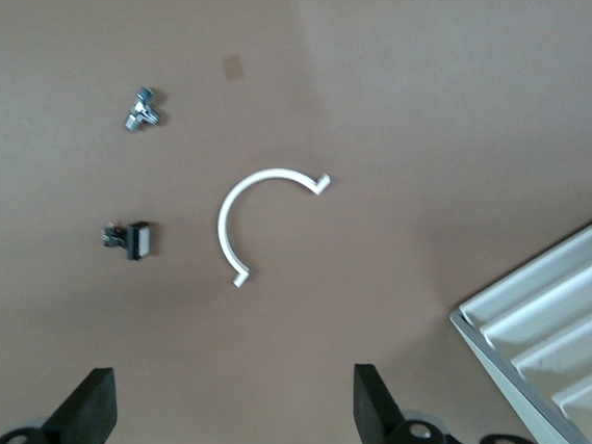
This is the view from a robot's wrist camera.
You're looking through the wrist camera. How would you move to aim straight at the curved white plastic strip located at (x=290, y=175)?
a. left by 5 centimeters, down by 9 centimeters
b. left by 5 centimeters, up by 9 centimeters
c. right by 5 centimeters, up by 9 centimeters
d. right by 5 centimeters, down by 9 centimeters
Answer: c.
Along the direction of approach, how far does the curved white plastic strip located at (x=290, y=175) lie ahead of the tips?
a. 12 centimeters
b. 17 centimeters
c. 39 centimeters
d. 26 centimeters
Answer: c.
